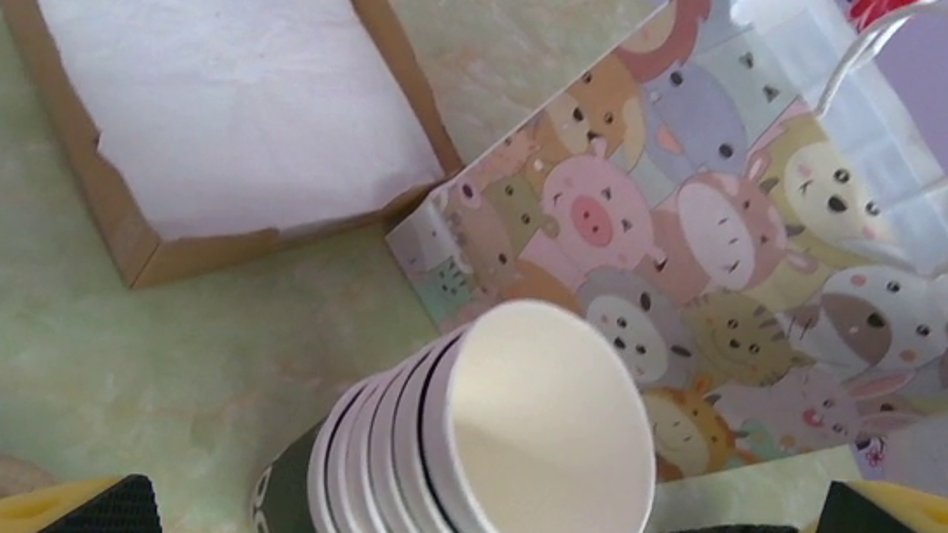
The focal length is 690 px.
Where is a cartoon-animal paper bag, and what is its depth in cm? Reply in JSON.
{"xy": [746, 239], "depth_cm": 28.5}
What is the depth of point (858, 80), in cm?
33.0
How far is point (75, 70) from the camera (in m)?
0.342
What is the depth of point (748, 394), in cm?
31.7
